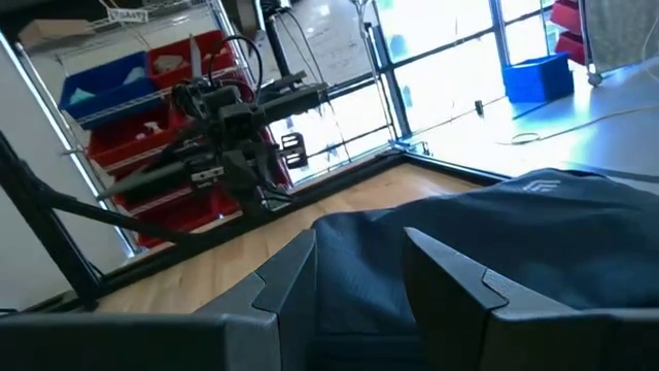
What distance separates the surface at <626, 195> from the camera? No need to be exact. about 23 cm
What's the z-distance of the surface at <387, 178> from the camera? No need to be exact. about 72 cm
Estimate the camera's range to the surface at <389, 42>. No need to be exact. about 343 cm
Which has the larger distance to the camera, the surface at <194, 86> or the surface at <527, 46>? the surface at <527, 46>
Tell me how far into the scene the surface at <566, 231> sits, measured from the camera. No need to be exact. about 23 cm
Depth to the surface at <378, 46>, please. No need to be exact. about 343 cm
